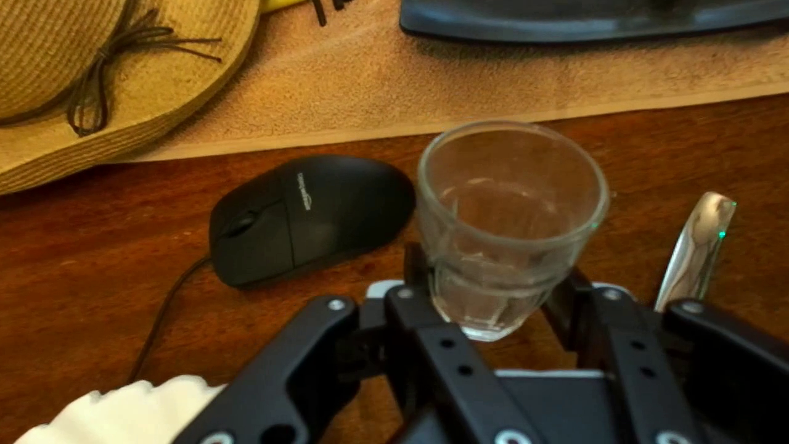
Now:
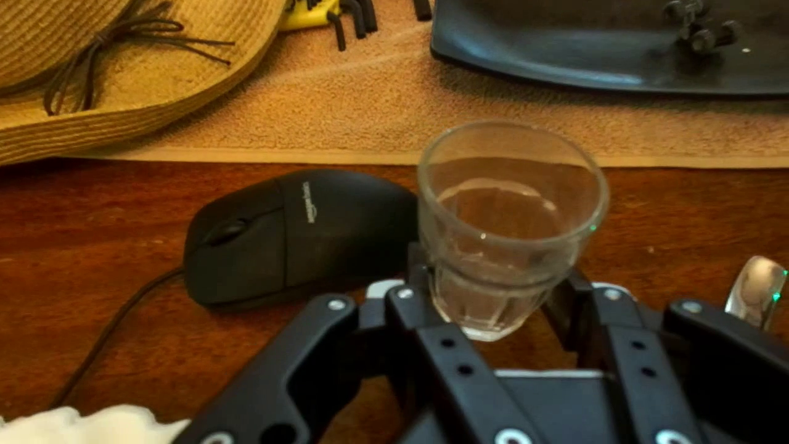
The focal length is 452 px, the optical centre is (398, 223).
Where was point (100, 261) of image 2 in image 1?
[143, 255]
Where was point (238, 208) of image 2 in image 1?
[247, 201]
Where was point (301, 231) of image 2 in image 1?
[301, 218]
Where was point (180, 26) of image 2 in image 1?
[169, 29]
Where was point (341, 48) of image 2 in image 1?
[322, 23]
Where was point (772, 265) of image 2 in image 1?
[722, 200]
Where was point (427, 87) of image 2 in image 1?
[405, 56]
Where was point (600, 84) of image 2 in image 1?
[567, 36]
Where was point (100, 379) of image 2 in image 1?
[163, 351]
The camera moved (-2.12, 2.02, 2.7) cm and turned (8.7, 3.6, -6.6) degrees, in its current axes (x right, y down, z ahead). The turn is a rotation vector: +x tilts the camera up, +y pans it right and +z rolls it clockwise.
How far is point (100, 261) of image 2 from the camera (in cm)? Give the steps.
Same point in image 1: (143, 255)
Lens distortion: small
Corrected for the turn = (143, 255) rotated by (-8.7, -3.6, 6.6) degrees = (93, 294)
Disparity in y = 294 - 261 = 33 px
Pixels from centre = 294 - 223 = 71 px
Depth = (focal length · move down - pixels from centre · move ahead) / disparity = (452 · 2.02 - 71 · 2.7) / 33 = (913.04 - 191.7) / 33 = 721.34 / 33 = 21.9 cm
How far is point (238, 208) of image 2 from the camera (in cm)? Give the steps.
Same point in image 1: (247, 201)
Lens distortion: small
Corrected for the turn = (247, 201) rotated by (-8.7, -3.6, 6.6) degrees = (214, 251)
Disparity in y = 251 - 208 = 43 px
Pixels from centre = 251 - 223 = 28 px
Depth = (focal length · move down - pixels from centre · move ahead) / disparity = (452 · 2.02 - 28 · 2.7) / 43 = (913.04 - 75.6) / 43 = 837.44 / 43 = 19.5 cm
